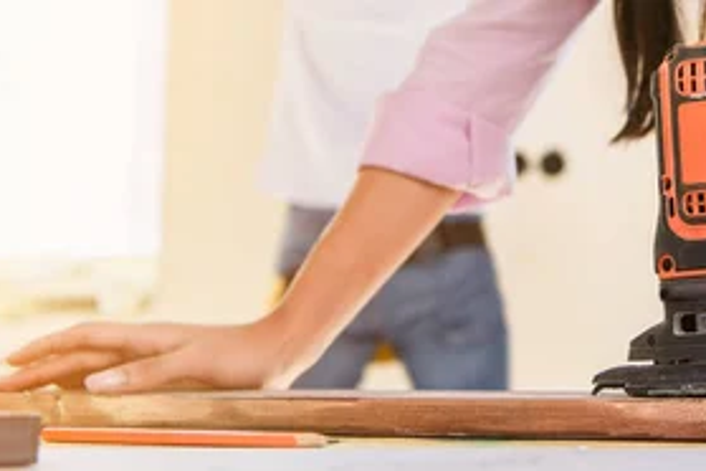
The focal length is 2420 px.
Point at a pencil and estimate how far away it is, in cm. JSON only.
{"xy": [183, 436], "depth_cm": 120.6}
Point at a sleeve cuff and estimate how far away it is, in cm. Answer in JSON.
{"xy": [441, 148], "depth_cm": 159.8}
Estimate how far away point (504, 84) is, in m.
1.62
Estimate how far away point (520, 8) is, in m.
1.61
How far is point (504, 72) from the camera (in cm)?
161.8
